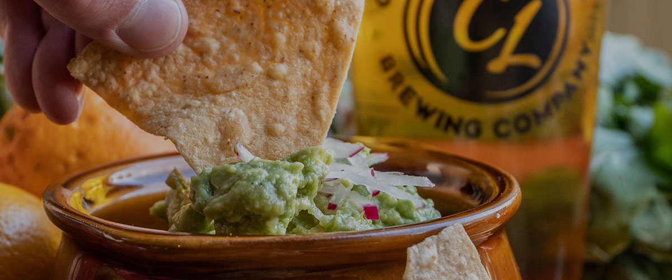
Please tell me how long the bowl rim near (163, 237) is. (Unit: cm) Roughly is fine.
13 centimetres.
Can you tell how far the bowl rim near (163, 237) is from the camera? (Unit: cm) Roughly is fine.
25 centimetres.
